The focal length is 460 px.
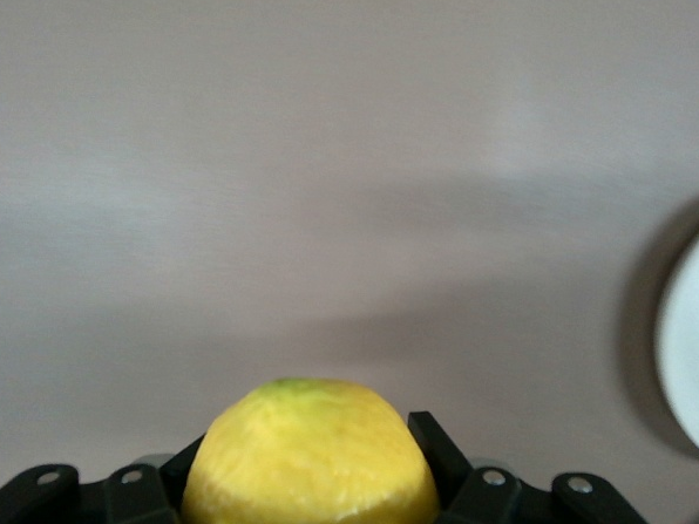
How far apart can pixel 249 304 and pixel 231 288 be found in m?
0.014

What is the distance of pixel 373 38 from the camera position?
0.260 metres

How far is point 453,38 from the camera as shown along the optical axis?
10.33 inches

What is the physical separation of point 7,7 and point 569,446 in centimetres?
42.2

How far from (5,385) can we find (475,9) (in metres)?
0.353

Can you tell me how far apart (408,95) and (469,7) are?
0.061m

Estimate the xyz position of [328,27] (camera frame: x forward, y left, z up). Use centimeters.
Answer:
(25.8, 1.2, 13.3)

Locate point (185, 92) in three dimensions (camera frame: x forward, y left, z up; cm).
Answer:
(25.7, 9.2, 9.6)

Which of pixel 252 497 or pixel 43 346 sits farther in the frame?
pixel 43 346

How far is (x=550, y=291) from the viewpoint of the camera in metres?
0.284

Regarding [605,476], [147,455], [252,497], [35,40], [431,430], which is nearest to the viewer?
[252,497]

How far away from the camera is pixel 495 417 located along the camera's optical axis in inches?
11.50

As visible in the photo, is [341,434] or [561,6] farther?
[561,6]

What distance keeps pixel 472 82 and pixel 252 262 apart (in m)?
0.167

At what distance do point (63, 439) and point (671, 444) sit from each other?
0.396 meters

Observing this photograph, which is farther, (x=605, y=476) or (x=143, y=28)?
(x=605, y=476)

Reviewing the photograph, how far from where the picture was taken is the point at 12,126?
0.254 m

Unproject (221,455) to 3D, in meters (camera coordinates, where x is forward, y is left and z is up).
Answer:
(0.108, 0.030, -0.046)

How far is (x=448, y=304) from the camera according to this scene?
0.922 ft

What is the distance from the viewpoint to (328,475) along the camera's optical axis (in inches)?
3.90

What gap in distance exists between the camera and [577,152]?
27.4cm

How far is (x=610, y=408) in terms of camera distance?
29.7cm

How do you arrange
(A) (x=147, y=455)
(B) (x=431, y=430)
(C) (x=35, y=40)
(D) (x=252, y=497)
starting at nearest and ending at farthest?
(D) (x=252, y=497) → (B) (x=431, y=430) → (C) (x=35, y=40) → (A) (x=147, y=455)
